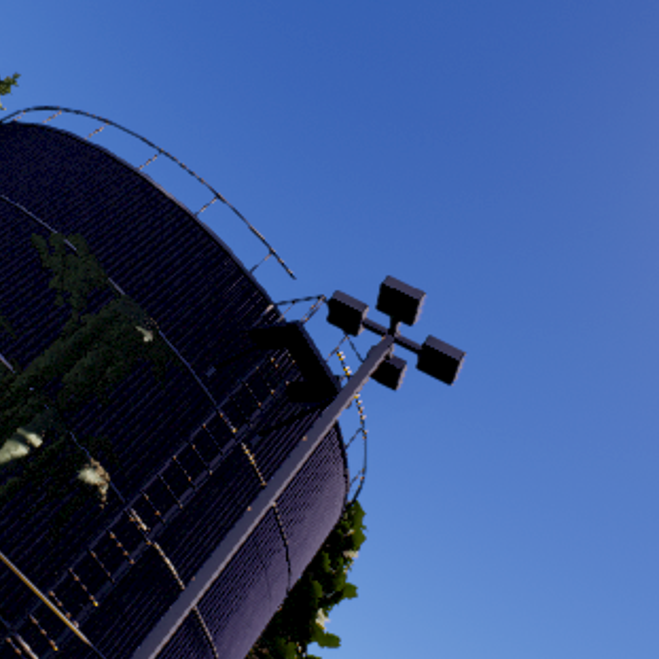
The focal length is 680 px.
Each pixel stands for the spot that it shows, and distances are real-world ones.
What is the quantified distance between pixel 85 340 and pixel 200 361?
2817 millimetres

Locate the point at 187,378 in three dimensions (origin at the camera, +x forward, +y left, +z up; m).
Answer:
(15.65, 3.37, -1.13)

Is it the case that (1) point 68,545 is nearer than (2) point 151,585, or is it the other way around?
(1) point 68,545

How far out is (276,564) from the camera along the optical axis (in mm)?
18508

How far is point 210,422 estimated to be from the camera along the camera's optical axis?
1593 cm

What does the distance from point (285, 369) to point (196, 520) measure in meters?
4.35

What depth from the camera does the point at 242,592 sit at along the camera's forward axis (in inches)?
681

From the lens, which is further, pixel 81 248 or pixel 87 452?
pixel 81 248

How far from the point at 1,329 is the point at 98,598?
19.0 feet

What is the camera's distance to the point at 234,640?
17778 millimetres

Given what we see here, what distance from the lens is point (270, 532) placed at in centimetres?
1778

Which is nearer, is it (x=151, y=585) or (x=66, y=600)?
(x=66, y=600)

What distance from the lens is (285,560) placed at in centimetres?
1895

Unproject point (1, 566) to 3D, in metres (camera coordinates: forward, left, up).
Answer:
(12.34, 6.19, -4.46)

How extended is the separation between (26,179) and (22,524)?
28.4 ft

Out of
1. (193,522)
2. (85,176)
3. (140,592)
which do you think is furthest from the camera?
(85,176)

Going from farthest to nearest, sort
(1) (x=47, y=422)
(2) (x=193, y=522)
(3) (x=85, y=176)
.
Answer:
(3) (x=85, y=176)
(2) (x=193, y=522)
(1) (x=47, y=422)

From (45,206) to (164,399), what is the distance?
569cm

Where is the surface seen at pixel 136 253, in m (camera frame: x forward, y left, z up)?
(15.88, 4.73, 1.84)

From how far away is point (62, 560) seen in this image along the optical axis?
1315 cm

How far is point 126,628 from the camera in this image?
14.2 meters

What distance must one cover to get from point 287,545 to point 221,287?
277 inches

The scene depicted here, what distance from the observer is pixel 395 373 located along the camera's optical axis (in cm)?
1293
